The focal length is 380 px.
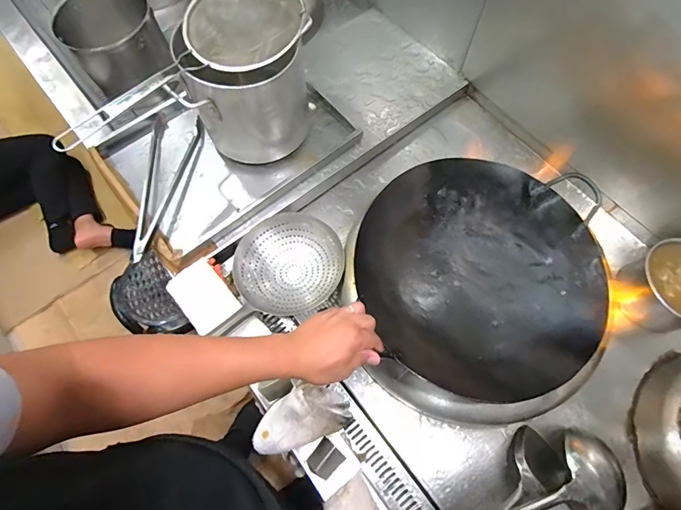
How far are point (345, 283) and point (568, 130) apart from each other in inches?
28.95

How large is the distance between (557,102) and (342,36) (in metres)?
0.618

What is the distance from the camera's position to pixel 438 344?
0.664 metres

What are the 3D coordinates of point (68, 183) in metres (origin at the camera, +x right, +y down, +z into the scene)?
(-1.188, -0.312, 1.678)

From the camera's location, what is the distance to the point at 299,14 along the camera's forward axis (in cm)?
74.1

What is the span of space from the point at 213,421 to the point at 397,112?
119.1 centimetres

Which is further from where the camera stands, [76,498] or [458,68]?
[458,68]

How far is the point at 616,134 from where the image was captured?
0.948 m

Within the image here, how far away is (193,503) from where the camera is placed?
31.2 cm

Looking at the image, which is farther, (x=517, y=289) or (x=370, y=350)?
(x=517, y=289)

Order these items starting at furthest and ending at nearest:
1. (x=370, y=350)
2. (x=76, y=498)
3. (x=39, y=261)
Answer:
(x=39, y=261) > (x=370, y=350) > (x=76, y=498)

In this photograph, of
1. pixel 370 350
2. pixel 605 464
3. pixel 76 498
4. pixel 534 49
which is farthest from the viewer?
pixel 534 49

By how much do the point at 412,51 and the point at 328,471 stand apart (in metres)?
1.044

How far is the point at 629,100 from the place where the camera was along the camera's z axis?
2.959ft

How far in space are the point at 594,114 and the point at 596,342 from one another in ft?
2.088

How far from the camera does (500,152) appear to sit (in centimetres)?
101.8

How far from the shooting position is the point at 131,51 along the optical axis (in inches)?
37.48

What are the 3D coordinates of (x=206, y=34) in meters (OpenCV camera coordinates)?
(-0.276, -0.456, 0.794)

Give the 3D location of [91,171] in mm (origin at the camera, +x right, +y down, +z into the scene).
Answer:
(-1081, -364, 1673)

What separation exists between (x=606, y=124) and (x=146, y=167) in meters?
1.132

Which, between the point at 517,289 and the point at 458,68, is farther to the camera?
the point at 458,68

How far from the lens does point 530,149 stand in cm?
102.5

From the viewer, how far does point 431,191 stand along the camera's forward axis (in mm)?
779
